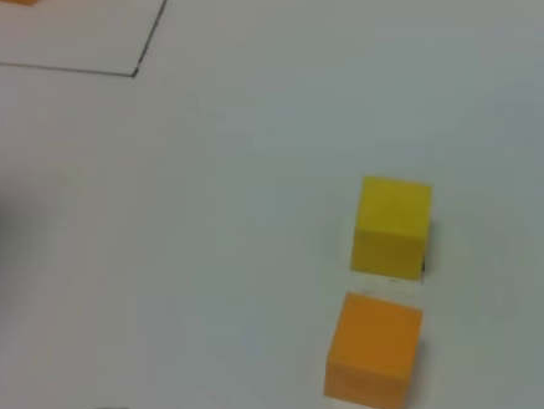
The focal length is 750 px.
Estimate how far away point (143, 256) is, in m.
0.43
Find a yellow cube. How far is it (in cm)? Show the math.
Location: (393, 221)
Opposite edges: (385, 275), (399, 180)
Size in the image = sqrt((399 - 385)^2 + (275 - 180)^2) = 96 px
Real size: about 5.5 cm
Distance from the camera = focal length * real size / size in the image = 750 * 5.5 / 96 = 43.0 cm
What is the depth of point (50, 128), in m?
0.48
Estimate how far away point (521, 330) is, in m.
0.42
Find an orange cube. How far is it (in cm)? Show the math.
Location: (376, 338)
Opposite edges: (361, 403), (385, 301)
Size in the image = sqrt((385 - 361)^2 + (403 - 301)^2) = 105 px
Real size: about 5.2 cm
Distance from the camera = focal length * real size / size in the image = 750 * 5.2 / 105 = 37.1 cm
